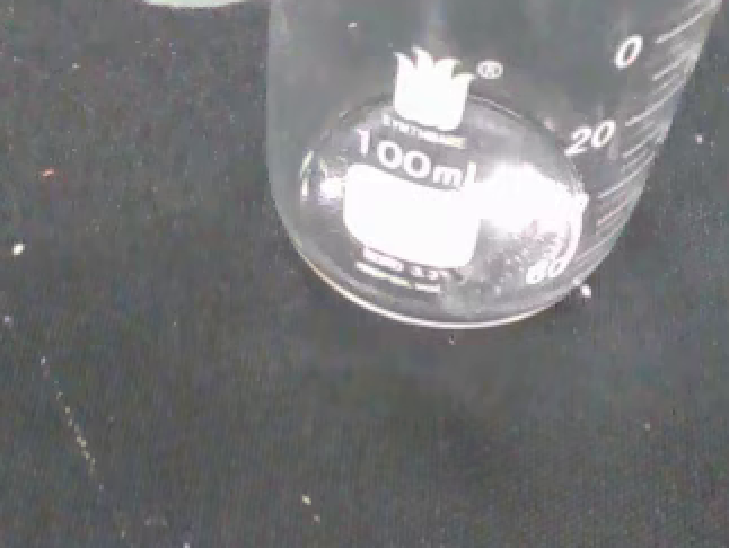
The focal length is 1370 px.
Query: Looking at this photo, what's the depth of pixel <179, 499>? Reply in plain English.
Result: 0.163 m.
Query: Identify whichever of pixel <463, 55> and pixel <617, 231> lies farther from the camera. Reply in plain English.
Result: Pixel <617, 231> is farther.
Query: Tell me whether pixel <709, 46> is closer to the camera than pixel <556, 373>. (yes/no)
Result: no
Query: How long would a straight line from pixel <382, 213> to pixel <179, 499> be? Reply in plain English.
Result: I'd say 0.042 m.
Query: Estimate how far from the lens pixel <382, 213> is. Reply in plain English.
Result: The depth is 0.165 m.
Query: How far into the scene is pixel <280, 143>, counting from the camera? Reply in plain English.
Result: 0.175 m from the camera.
Query: Find the real distance, not the image one, between pixel <709, 46> and pixel <556, 373>. Reply in plain English.
Result: Around 0.067 m, point to point.
Query: Kindly provide the distance between pixel <463, 55> and pixel <617, 231>. Reply in plain English.
Result: Approximately 0.045 m.
